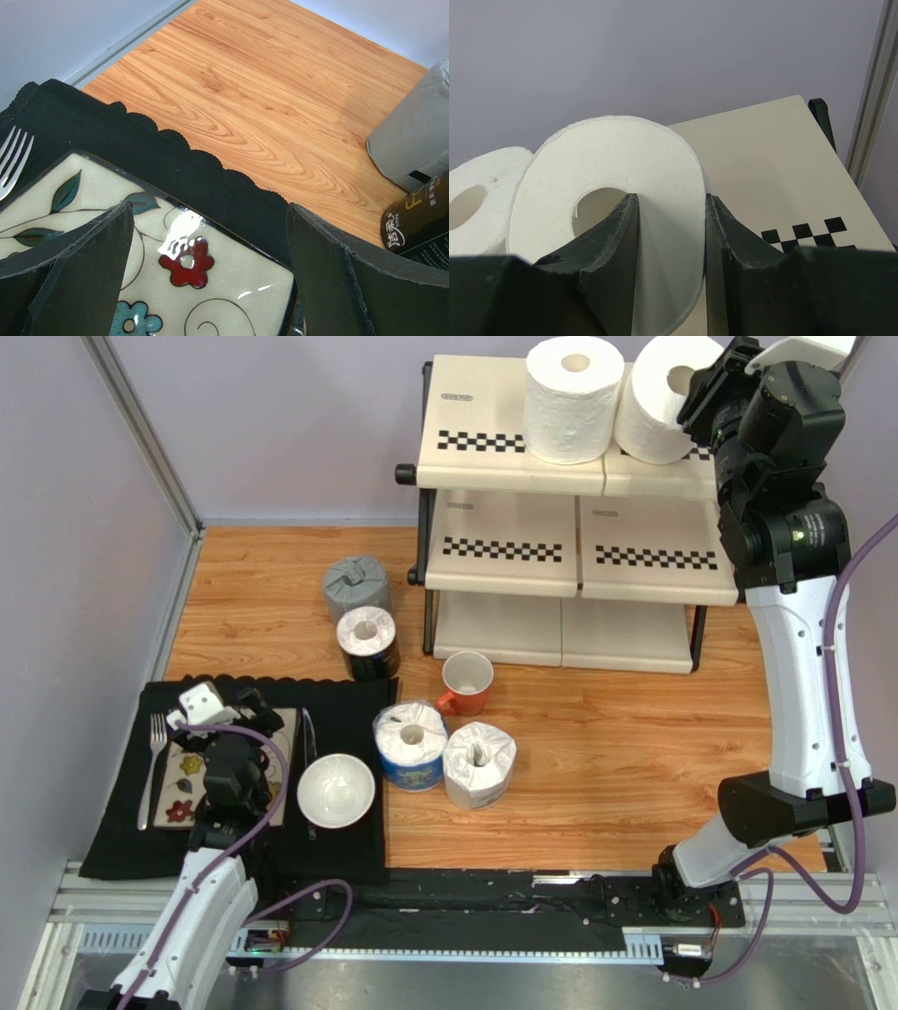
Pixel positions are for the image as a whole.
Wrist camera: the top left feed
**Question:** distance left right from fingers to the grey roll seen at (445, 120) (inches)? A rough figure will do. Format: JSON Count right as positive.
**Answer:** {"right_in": 8}

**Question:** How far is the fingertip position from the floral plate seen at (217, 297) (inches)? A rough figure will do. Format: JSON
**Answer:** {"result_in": 4}

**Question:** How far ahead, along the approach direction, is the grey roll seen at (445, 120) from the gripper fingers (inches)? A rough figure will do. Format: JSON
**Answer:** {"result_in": 5}

